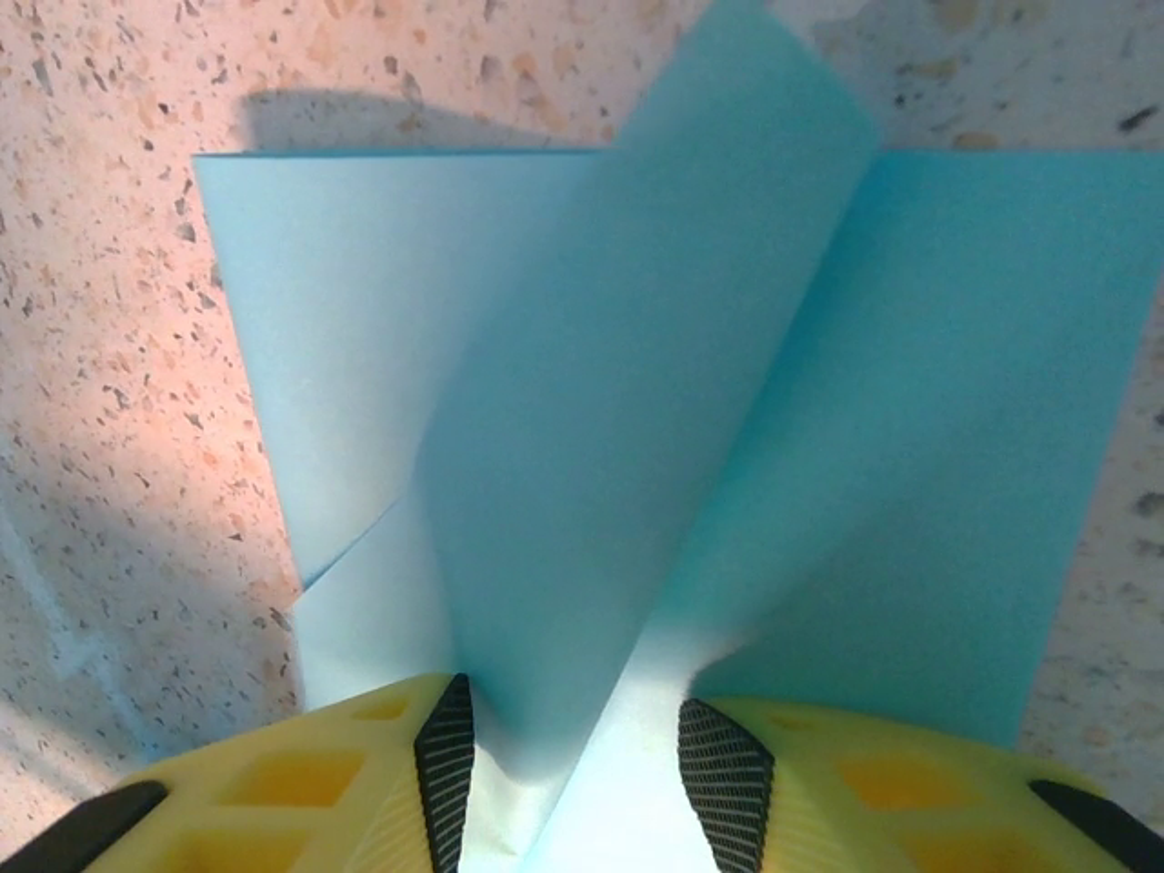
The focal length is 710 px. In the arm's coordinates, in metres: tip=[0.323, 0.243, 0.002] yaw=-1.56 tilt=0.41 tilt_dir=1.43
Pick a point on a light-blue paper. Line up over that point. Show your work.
Light-blue paper: at (724, 399)
Where the gripper would land: (595, 707)
Error right in the image ≈ 0.014 m
Error up in the image ≈ 0.045 m
Image right, in the arm's axes = (cos(yaw), sin(yaw)) = (cos(-1.56), sin(-1.56)) = (0.011, -1.000)
Image up, in the arm's axes = (-sin(yaw), cos(yaw)) = (1.000, 0.011)
Move = error right × image right + error up × image up = 0.014 × (0.011, -1.000) + 0.045 × (1.000, 0.011) = (0.045, -0.014) m
New position = tip + move = (0.323, 0.243) + (0.045, -0.014) = (0.368, 0.229) m
Length of the move = √(0.045² + (-0.014)²) = 0.047 m
Lined up already (within 0.02 m)? 0.047 ≥ 0.02, so no
